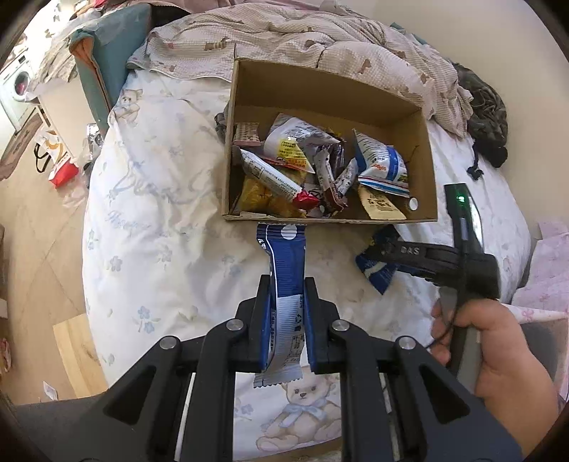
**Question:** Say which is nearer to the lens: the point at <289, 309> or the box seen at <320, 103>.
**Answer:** the point at <289, 309>

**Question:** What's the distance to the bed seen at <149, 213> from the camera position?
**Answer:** approximately 9.9 inches

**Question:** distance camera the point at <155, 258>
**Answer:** approximately 9.0 inches

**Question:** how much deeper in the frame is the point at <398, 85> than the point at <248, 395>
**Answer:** approximately 8.0 inches

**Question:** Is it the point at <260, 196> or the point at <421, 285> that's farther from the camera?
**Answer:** the point at <421, 285>

